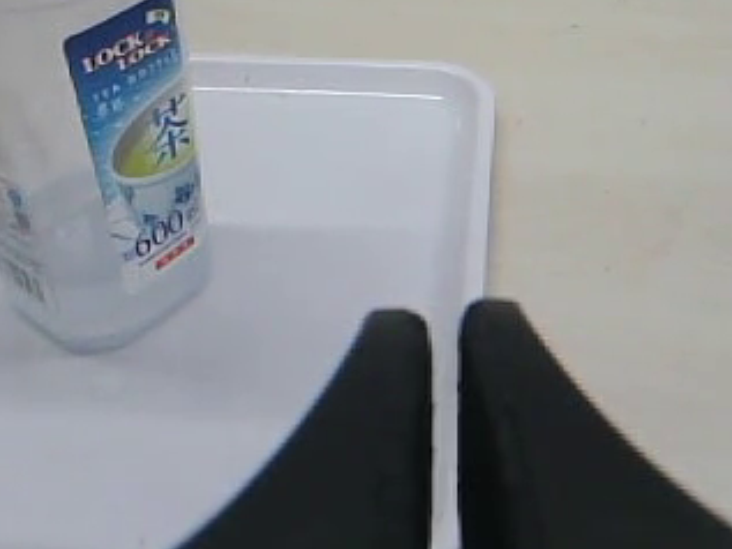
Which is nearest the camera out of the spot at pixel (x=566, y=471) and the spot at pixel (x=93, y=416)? spot at pixel (x=566, y=471)
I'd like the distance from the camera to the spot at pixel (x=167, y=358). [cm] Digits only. 39.0
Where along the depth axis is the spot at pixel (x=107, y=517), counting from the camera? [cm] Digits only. 34.4
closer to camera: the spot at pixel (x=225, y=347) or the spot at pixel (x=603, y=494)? spot at pixel (x=603, y=494)
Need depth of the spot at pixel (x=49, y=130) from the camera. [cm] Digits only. 31.5
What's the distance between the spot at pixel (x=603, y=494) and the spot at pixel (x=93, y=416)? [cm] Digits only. 31.1
